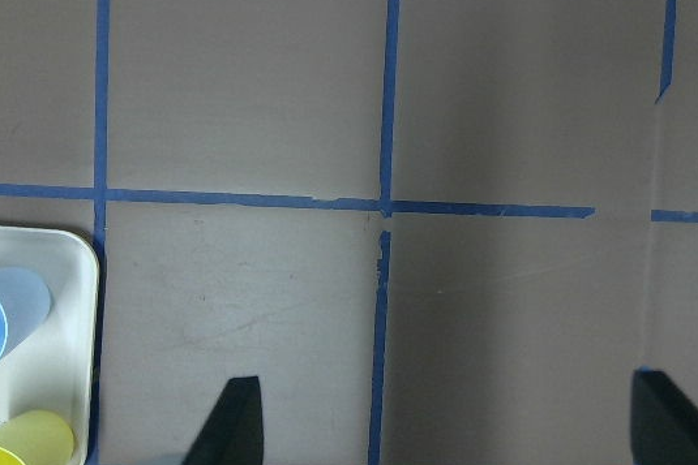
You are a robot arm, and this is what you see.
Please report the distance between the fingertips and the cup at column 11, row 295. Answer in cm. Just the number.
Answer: 41.7
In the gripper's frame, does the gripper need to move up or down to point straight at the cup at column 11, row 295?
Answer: down
